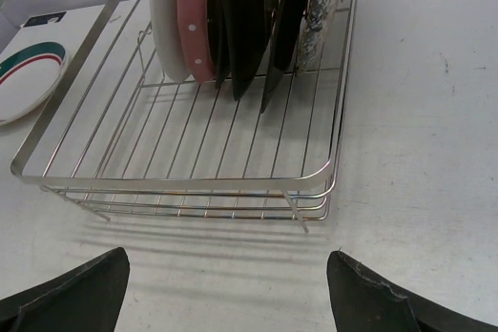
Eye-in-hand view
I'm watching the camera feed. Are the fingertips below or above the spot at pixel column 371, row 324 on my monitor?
In the image, the fingertips are above the spot at pixel column 371, row 324.
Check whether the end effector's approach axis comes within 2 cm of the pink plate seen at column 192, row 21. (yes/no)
No.
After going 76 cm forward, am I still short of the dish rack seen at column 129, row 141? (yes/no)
No.
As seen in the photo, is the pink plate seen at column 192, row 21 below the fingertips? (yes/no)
No.
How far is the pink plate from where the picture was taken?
The z-distance from the camera to the pink plate is 36.1 cm.
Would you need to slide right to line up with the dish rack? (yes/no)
No.
